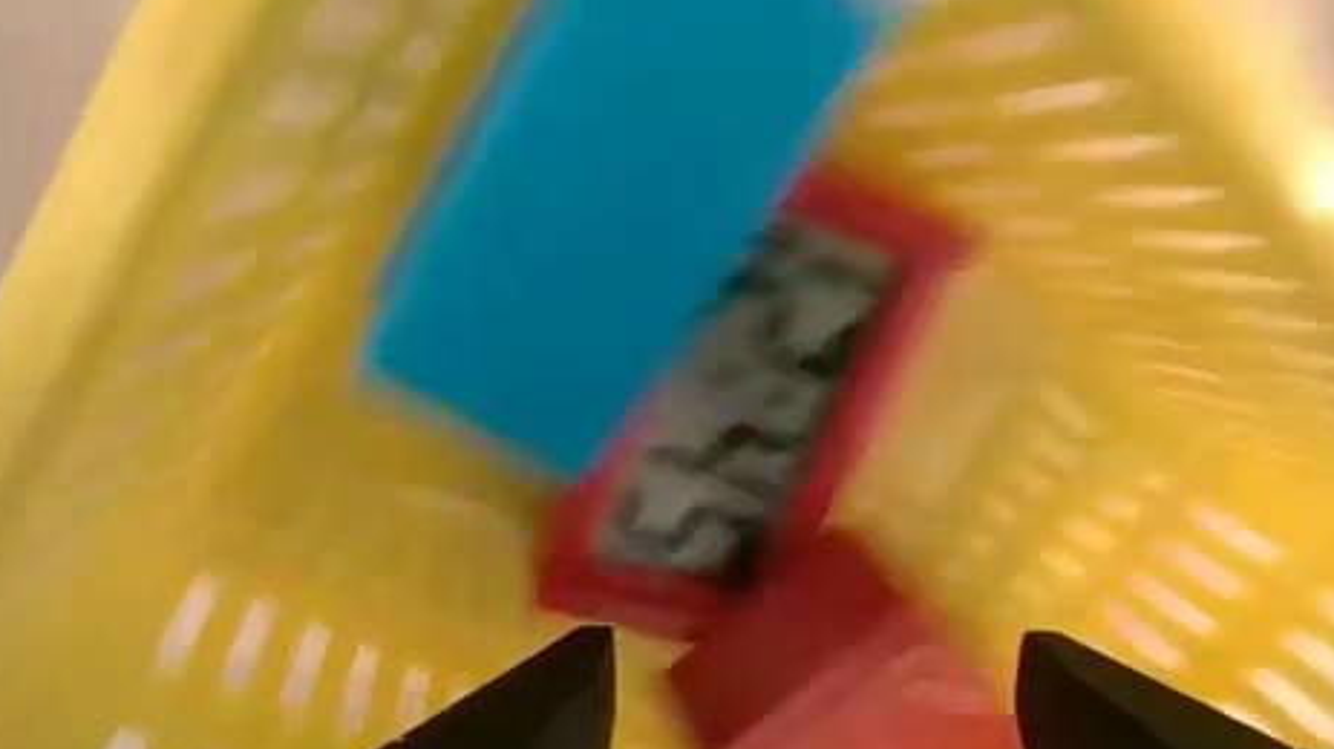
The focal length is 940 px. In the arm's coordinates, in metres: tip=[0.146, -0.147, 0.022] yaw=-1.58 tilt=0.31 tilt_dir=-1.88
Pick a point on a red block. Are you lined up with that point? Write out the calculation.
Red block: pixel (848, 698)
Where the gripper would land: (736, 552)
Gap right in the image ≈ 0.013 m
Gap up in the image ≈ -0.019 m
Image right, in the arm's axes = (cos(yaw), sin(yaw)) = (cos(-1.58), sin(-1.58)) = (-0.009, -1.000)
Image up, in the arm's axes = (-sin(yaw), cos(yaw)) = (1.000, -0.009)
Move = gap right × image right + gap up × image up = 0.013 × (-0.009, -1.000) + (-0.019) × (1.000, -0.009) = (-0.019, -0.013) m
Target = tip + move = (0.146, -0.147) + (-0.019, -0.013) = (0.127, -0.160) m
Distance to move = √((-0.019)² + (-0.013)²) = 0.023 m
Lined up (within 0.02 m)? 0.023 ≥ 0.02, so no
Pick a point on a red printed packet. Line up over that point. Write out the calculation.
Red printed packet: pixel (747, 410)
Where the gripper would land: (736, 552)
Gap right in the image ≈ 0.002 m
Gap up in the image ≈ 0.021 m
Image right, in the arm's axes = (cos(yaw), sin(yaw)) = (cos(-1.58), sin(-1.58)) = (-0.009, -1.000)
Image up, in the arm's axes = (-sin(yaw), cos(yaw)) = (1.000, -0.009)
Move = gap right × image right + gap up × image up = 0.002 × (-0.009, -1.000) + 0.021 × (1.000, -0.009) = (0.021, -0.002) m
Target = tip + move = (0.146, -0.147) + (0.021, -0.002) = (0.167, -0.149) m
Distance to move = √(0.021² + (-0.002)²) = 0.021 m
Lined up already (within 0.02 m)? 0.021 ≥ 0.02, so no
